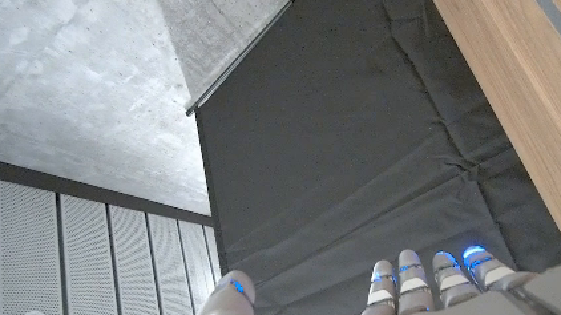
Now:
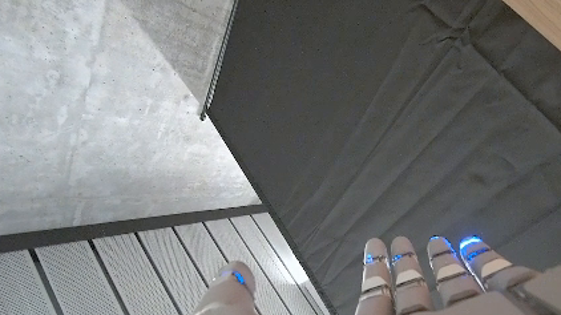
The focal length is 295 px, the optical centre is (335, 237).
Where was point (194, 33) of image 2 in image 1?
[213, 33]
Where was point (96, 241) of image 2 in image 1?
[0, 183]
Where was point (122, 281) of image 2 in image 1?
[9, 243]
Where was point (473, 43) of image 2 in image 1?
[479, 182]
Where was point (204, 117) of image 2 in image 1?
[190, 113]
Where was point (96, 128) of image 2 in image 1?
[57, 68]
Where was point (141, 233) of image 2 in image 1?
[64, 196]
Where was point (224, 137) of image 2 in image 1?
[202, 143]
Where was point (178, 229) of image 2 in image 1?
[113, 209]
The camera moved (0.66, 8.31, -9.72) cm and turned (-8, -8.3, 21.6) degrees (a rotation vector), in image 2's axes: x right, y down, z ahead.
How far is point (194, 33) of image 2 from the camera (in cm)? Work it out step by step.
In image 1: (213, 33)
Lens distortion: small, but non-square pixels can throw off triangulation
Depth ≈ 108.0 cm
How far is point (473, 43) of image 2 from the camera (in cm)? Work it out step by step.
In image 1: (479, 182)
Lens distortion: small, but non-square pixels can throw off triangulation
Depth ≈ 63.5 cm
